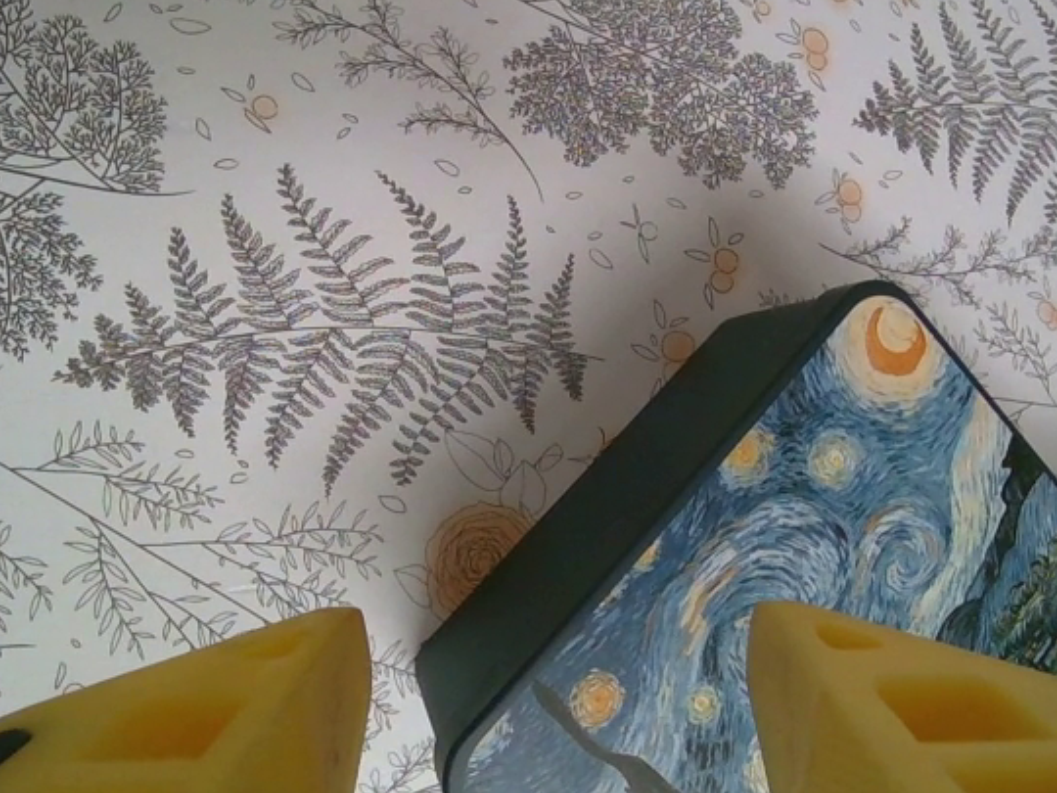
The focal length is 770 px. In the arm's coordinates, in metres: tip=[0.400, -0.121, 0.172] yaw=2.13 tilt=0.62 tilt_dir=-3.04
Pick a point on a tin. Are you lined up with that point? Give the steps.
Tin: at (793, 557)
Where the gripper would land if lowered vertically: (409, 515)
Error right in the picture ≈ 0.087 m
Error up in the picture ≈ -0.007 m
Picture right, in the arm's axes = (cos(yaw), sin(yaw)) = (cos(2.13), sin(2.13)) = (-0.531, 0.848)
Picture up, in the arm's axes = (-sin(yaw), cos(yaw)) = (-0.848, -0.531)
Move = error right × picture right + error up × picture up = 0.087 × (-0.531, 0.848) + (-0.007) × (-0.848, -0.531) = (-0.040, 0.077) m
Target = tip + move = (0.400, -0.121) + (-0.040, 0.077) = (0.360, -0.044) m
Length of the move = √((-0.040)² + 0.077²) = 0.087 m
Lined up (within 0.02 m)? 0.087 ≥ 0.02, so no
